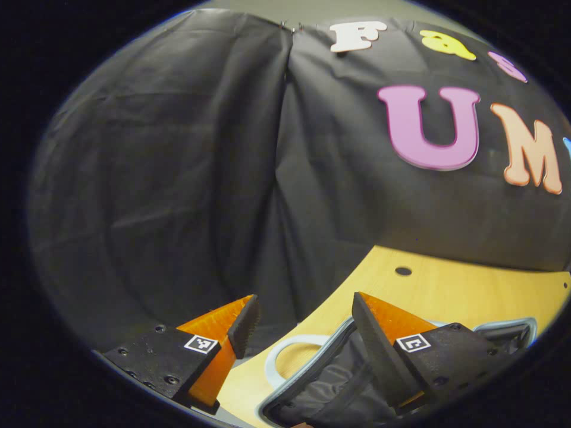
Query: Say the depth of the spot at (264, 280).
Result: Roughly 754 mm.
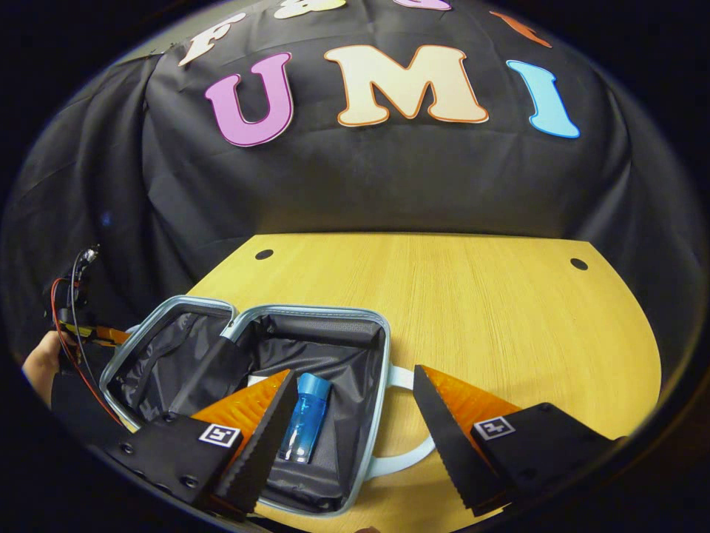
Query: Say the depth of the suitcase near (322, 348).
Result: Roughly 335 mm.
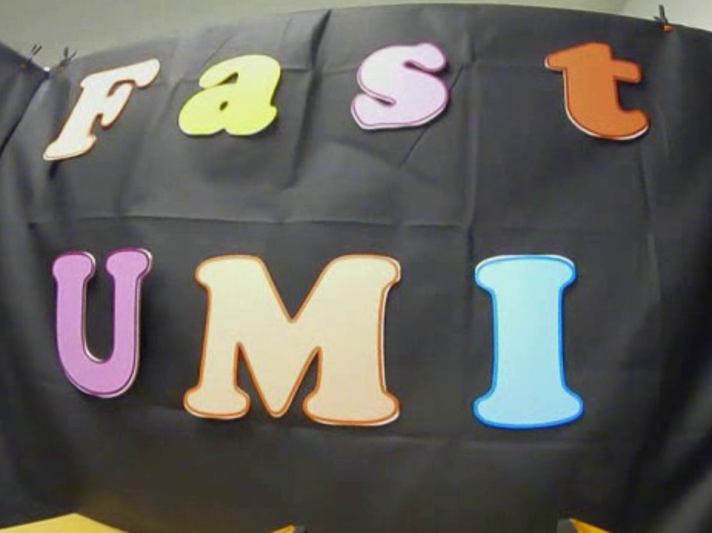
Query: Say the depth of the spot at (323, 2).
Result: Roughly 2525 mm.
